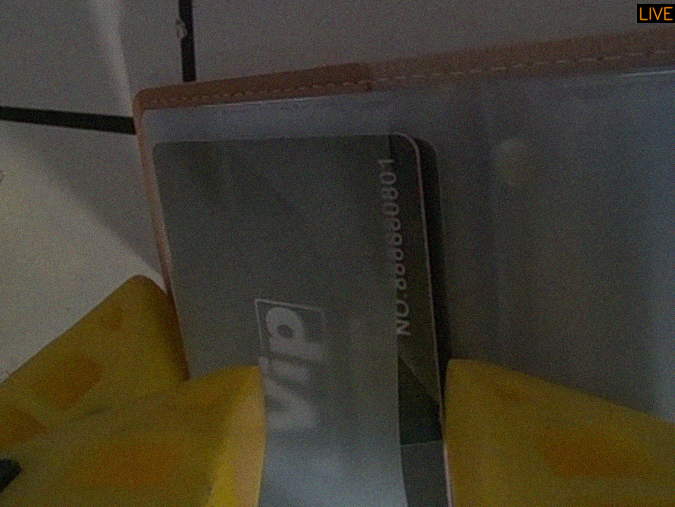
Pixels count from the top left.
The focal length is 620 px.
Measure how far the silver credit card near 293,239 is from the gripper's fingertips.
The gap is 2.6 cm.
